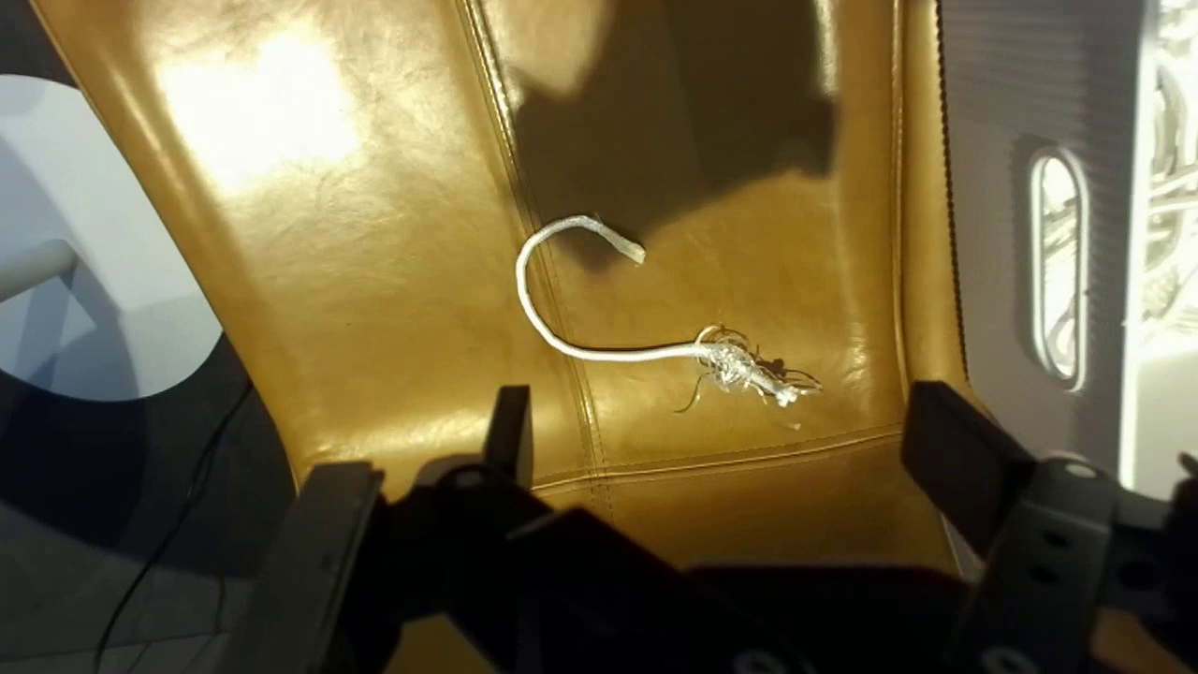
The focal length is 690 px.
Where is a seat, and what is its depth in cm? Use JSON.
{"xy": [359, 139], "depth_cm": 40.0}
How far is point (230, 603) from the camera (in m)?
1.530
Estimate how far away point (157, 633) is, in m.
1.565
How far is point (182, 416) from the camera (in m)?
1.332
